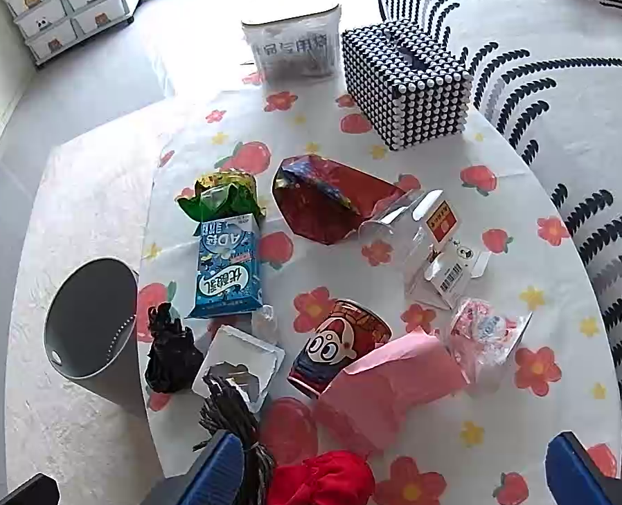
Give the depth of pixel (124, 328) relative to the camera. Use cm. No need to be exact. 89
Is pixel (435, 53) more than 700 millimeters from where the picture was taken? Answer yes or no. no
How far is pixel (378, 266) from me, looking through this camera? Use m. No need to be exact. 0.47
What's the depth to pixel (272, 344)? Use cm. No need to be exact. 43
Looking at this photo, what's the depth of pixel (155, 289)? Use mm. 510
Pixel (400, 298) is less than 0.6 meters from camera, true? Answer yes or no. yes
